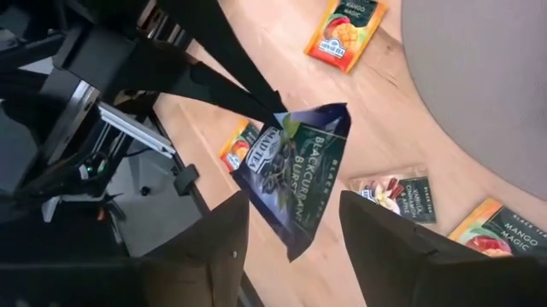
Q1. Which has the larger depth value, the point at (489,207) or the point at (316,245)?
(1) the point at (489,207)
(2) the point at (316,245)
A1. (2) the point at (316,245)

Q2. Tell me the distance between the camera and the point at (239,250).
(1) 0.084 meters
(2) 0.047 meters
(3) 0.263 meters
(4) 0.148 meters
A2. (1) 0.084 meters

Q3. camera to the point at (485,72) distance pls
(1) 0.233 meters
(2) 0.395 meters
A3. (1) 0.233 meters

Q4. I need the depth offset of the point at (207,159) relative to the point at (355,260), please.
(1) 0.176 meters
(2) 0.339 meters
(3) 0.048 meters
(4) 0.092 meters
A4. (2) 0.339 meters

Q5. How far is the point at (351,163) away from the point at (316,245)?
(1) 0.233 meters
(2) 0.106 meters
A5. (2) 0.106 meters

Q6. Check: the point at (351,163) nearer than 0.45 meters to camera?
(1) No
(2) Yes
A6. (2) Yes

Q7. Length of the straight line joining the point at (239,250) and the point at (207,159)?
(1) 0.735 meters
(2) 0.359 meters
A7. (2) 0.359 meters

